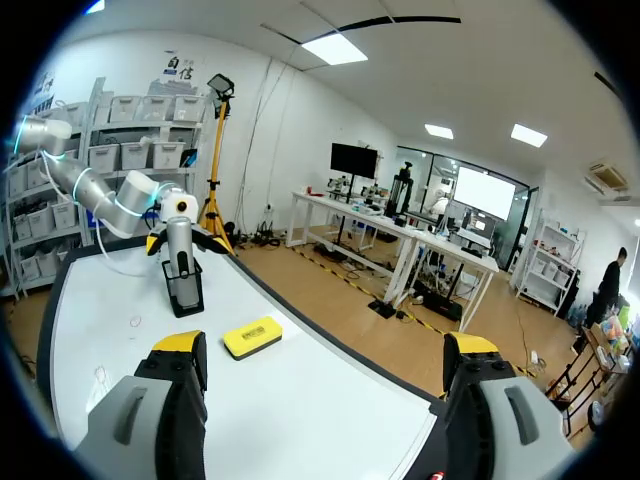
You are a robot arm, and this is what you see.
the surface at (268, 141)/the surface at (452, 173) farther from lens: the surface at (452, 173)
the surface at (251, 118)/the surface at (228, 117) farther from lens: the surface at (251, 118)
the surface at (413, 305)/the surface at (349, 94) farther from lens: the surface at (349, 94)
